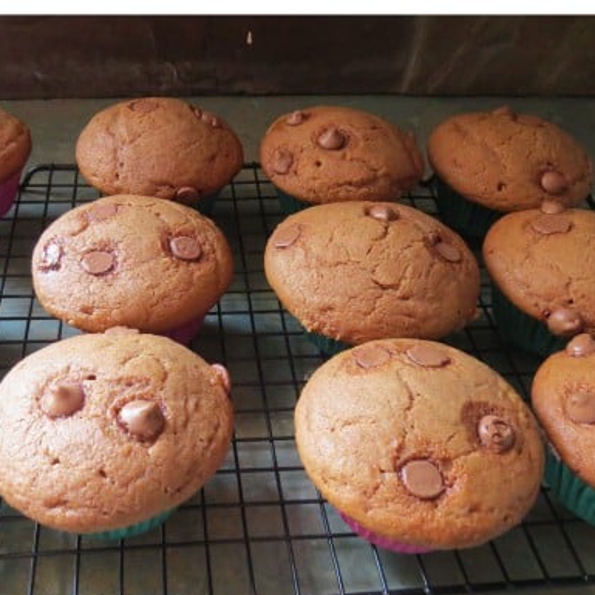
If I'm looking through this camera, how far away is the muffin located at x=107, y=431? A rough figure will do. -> Roughly 279 millimetres.
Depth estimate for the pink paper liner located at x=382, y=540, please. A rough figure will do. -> Roughly 288 millimetres.
